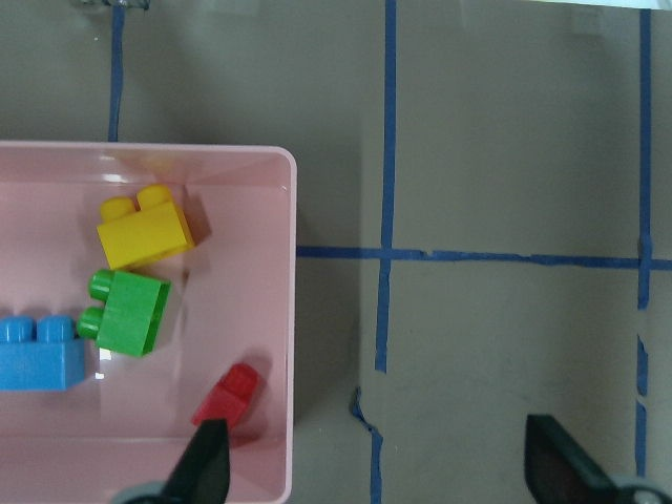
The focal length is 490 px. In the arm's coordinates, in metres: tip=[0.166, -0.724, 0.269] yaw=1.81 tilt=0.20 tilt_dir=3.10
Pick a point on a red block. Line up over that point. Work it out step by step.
Red block: pixel (227, 401)
Where the gripper would land: (338, 348)
Gap right in the image: about -0.090 m
Gap up in the image: about -0.037 m
Image right, in the arm's axes = (cos(yaw), sin(yaw)) = (cos(1.81), sin(1.81)) = (-0.237, 0.972)
Image up, in the arm's axes = (-sin(yaw), cos(yaw)) = (-0.972, -0.237)
Move = gap right * image right + gap up * image up = -0.090 * (-0.237, 0.972) + (-0.037) * (-0.972, -0.237) = (0.057, -0.079) m
Goal = tip + move = (0.166, -0.724) + (0.057, -0.079) = (0.223, -0.803) m
Distance to move = sqrt(0.057^2 + (-0.079)^2) = 0.097 m
Lined up before the move (within 0.02 m)? 0.097 >= 0.02, so no
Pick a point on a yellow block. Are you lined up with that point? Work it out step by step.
Yellow block: pixel (137, 238)
Where the gripper would land: (338, 348)
Gap right in the image: about -0.157 m
Gap up in the image: about 0.093 m
Image right, in the arm's axes = (cos(yaw), sin(yaw)) = (cos(1.81), sin(1.81)) = (-0.237, 0.972)
Image up, in the arm's axes = (-sin(yaw), cos(yaw)) = (-0.972, -0.237)
Move = gap right * image right + gap up * image up = -0.157 * (-0.237, 0.972) + 0.093 * (-0.972, -0.237) = (-0.053, -0.175) m
Goal = tip + move = (0.166, -0.724) + (-0.053, -0.175) = (0.113, -0.899) m
Distance to move = sqrt((-0.053)^2 + (-0.175)^2) = 0.183 m
Lined up (within 0.02 m)? 0.183 >= 0.02, so no
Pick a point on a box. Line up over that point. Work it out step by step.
Box: pixel (106, 436)
Where the gripper would land: (338, 348)
Gap right in the image: about -0.197 m
Gap up in the image: about -0.067 m
Image right, in the arm's axes = (cos(yaw), sin(yaw)) = (cos(1.81), sin(1.81)) = (-0.237, 0.972)
Image up, in the arm's axes = (-sin(yaw), cos(yaw)) = (-0.972, -0.237)
Move = gap right * image right + gap up * image up = -0.197 * (-0.237, 0.972) + (-0.067) * (-0.972, -0.237) = (0.112, -0.176) m
Goal = tip + move = (0.166, -0.724) + (0.112, -0.176) = (0.278, -0.900) m
Distance to move = sqrt(0.112^2 + (-0.176)^2) = 0.209 m
Lined up before the move (within 0.02 m)? 0.209 >= 0.02, so no
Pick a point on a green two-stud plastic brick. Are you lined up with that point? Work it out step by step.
Green two-stud plastic brick: pixel (124, 328)
Where the gripper would land: (338, 348)
Gap right in the image: about -0.167 m
Gap up in the image: about 0.023 m
Image right, in the arm's axes = (cos(yaw), sin(yaw)) = (cos(1.81), sin(1.81)) = (-0.237, 0.972)
Image up, in the arm's axes = (-sin(yaw), cos(yaw)) = (-0.972, -0.237)
Move = gap right * image right + gap up * image up = -0.167 * (-0.237, 0.972) + 0.023 * (-0.972, -0.237) = (0.017, -0.168) m
Goal = tip + move = (0.166, -0.724) + (0.017, -0.168) = (0.183, -0.892) m
Distance to move = sqrt(0.017^2 + (-0.168)^2) = 0.169 m
Lined up (within 0.02 m)? 0.169 >= 0.02, so no
